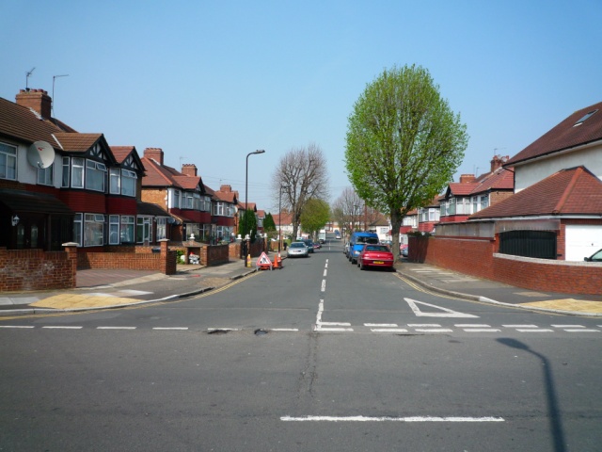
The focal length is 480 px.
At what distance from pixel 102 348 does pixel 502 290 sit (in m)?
13.9

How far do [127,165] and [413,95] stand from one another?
18672 millimetres

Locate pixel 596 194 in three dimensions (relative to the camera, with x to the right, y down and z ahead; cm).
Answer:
(1173, -125, 1911)

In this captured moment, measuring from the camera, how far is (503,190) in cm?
4053

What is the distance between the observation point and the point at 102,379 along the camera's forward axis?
21.3 ft

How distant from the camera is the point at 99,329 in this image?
10047 mm

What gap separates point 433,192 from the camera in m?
32.4

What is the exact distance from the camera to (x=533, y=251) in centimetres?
1903

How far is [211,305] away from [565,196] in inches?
573

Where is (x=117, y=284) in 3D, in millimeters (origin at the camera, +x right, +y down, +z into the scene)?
(-6673, 2133, 17484)

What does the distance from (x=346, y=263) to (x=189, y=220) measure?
16599mm

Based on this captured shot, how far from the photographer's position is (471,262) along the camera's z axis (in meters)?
23.6

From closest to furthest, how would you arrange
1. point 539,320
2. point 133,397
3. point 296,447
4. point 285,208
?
point 296,447 < point 133,397 < point 539,320 < point 285,208

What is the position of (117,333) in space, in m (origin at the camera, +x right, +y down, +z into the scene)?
(-3.65, 2.14, 9.57)

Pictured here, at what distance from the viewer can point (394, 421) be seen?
5145 millimetres

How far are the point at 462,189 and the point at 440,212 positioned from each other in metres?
8.26

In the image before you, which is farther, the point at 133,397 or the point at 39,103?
the point at 39,103

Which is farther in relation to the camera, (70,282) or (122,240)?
(122,240)

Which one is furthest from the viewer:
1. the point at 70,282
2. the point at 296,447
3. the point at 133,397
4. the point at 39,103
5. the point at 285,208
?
the point at 285,208

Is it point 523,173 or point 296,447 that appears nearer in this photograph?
point 296,447

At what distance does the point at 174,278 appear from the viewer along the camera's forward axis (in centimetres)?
2075

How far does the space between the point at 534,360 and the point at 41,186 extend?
72.9ft

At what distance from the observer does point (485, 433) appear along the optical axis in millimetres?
4871
